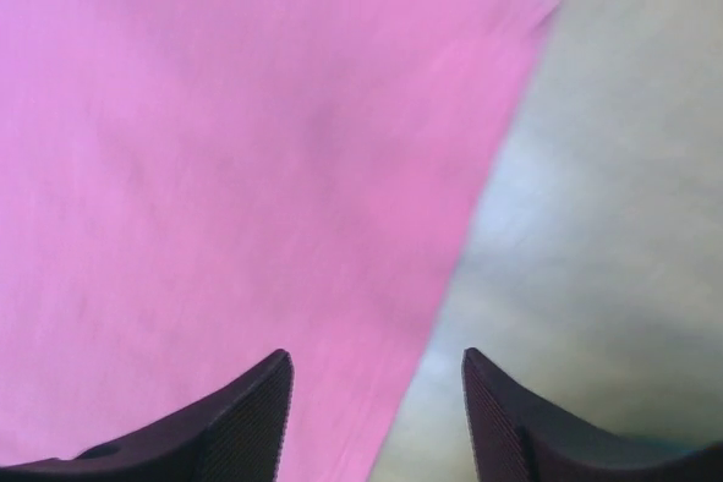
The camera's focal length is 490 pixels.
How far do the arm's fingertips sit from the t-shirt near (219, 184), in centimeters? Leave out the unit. 14.3
